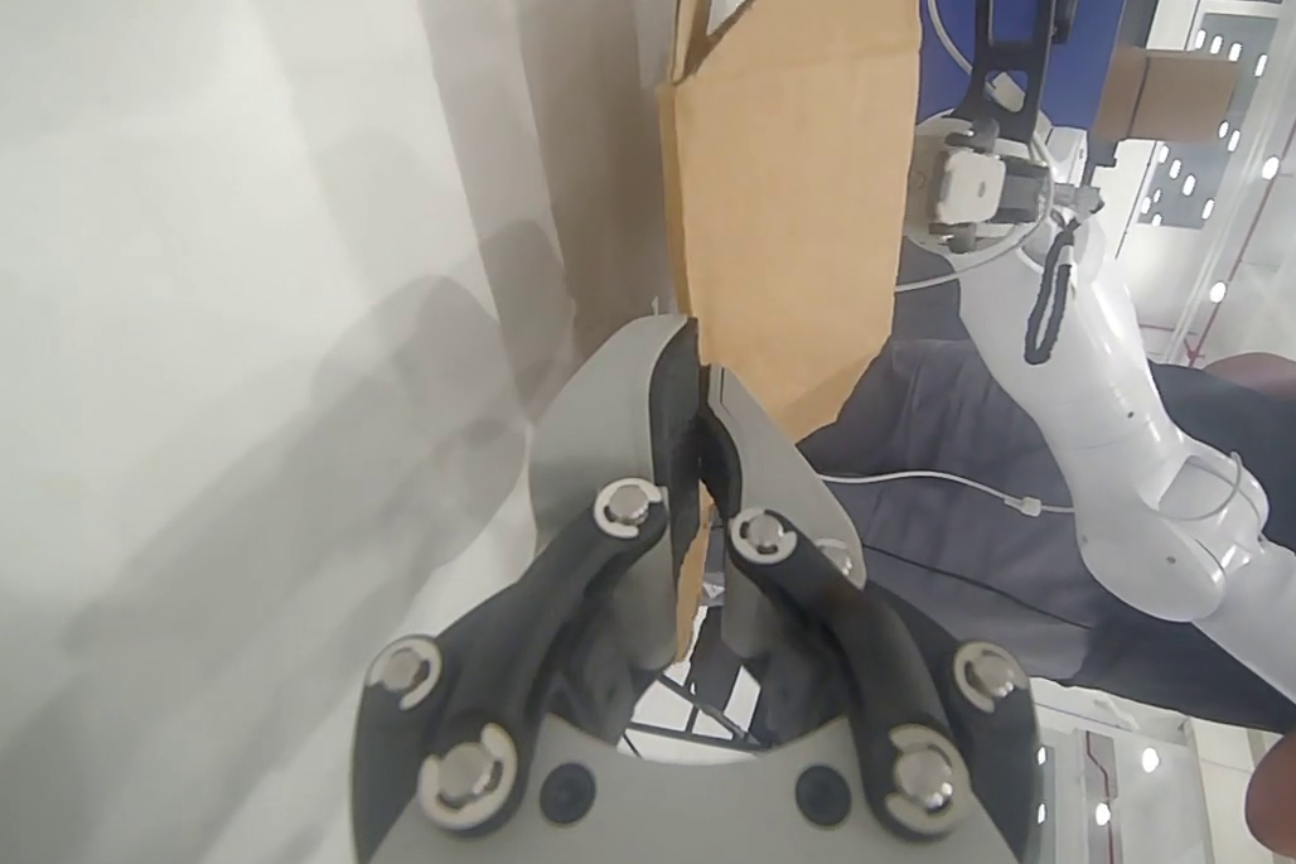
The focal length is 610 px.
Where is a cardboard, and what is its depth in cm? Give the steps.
Pixel: (1160, 92)
Endpoints: (1162, 140), (1169, 51)
Size in the image = √((1169 - 1162)² + (140 - 51)²) = 89 px
True size ≈ 8.5 cm
Depth = focal length · true size / size in the image = 610 · 8.5 / 89 = 58.3 cm
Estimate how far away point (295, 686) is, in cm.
9.7
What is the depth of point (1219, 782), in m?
4.166
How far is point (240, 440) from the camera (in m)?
0.083
